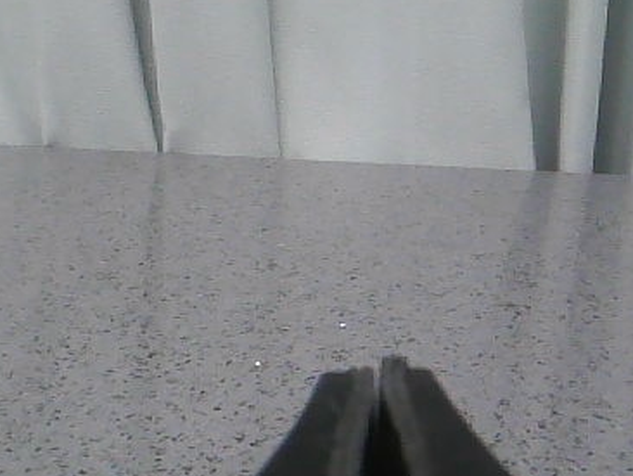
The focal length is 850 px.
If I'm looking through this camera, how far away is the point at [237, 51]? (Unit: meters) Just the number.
0.600
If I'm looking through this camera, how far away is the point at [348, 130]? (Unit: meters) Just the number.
0.625
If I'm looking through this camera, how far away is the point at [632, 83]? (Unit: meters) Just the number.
0.613
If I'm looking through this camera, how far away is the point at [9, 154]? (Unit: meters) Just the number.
0.623
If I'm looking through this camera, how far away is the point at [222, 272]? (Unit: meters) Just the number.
0.422
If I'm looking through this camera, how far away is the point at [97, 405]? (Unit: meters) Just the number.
0.305
